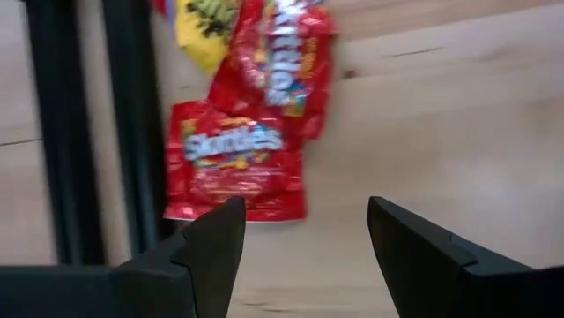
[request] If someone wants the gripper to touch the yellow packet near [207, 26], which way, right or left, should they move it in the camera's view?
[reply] left
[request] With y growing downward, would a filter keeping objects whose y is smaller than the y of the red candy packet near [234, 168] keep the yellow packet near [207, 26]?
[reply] yes
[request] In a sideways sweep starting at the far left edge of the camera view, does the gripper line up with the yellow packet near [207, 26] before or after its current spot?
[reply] before
